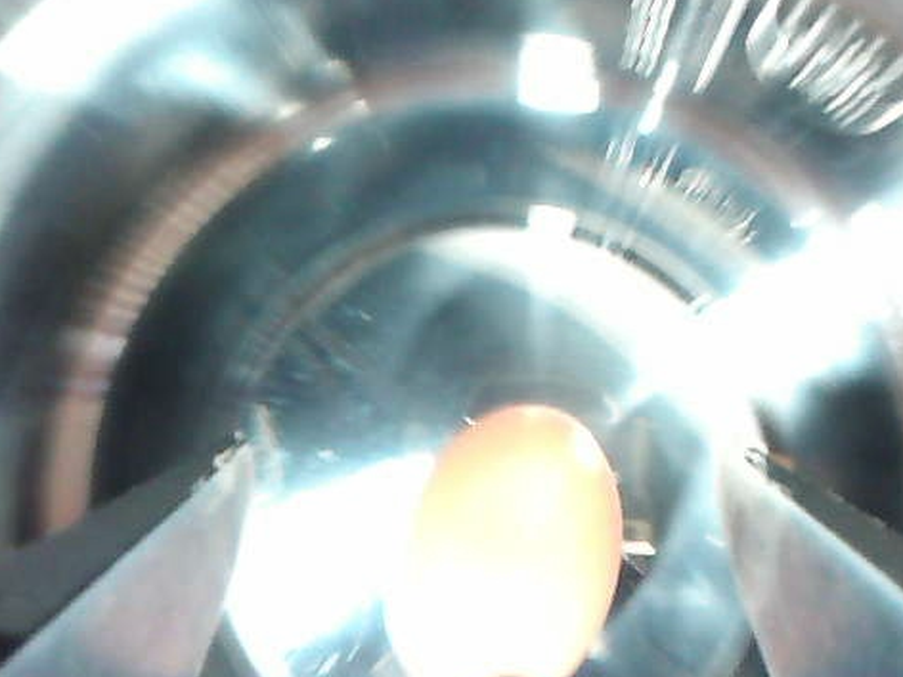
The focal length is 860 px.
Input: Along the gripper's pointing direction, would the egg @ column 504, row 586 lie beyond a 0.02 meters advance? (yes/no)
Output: yes
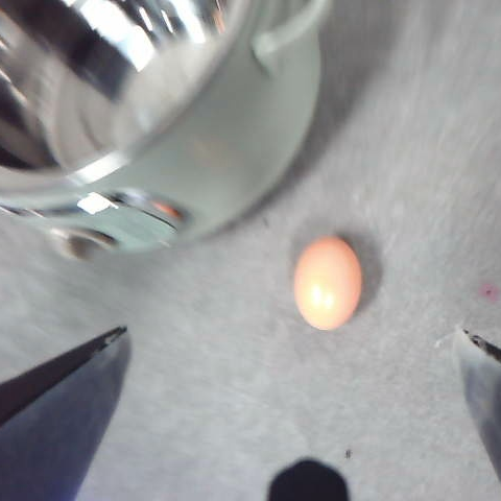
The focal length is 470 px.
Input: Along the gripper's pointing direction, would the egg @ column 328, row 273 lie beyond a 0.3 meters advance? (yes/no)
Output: no
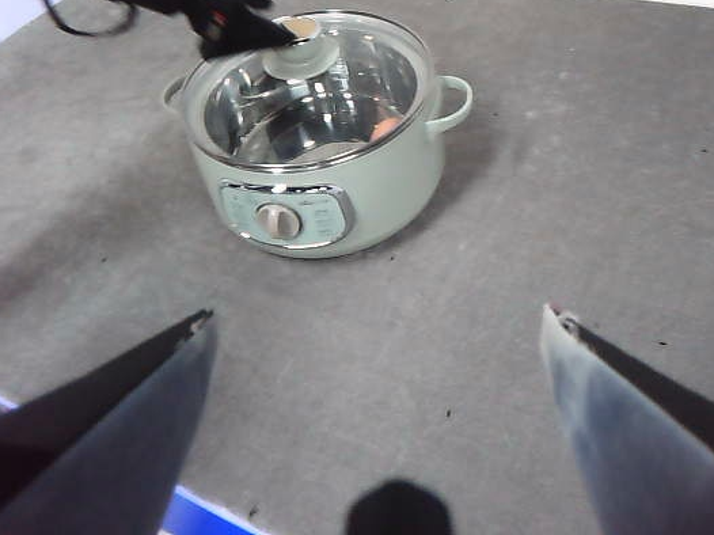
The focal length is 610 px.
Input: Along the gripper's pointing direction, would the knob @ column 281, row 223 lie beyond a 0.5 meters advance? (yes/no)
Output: no
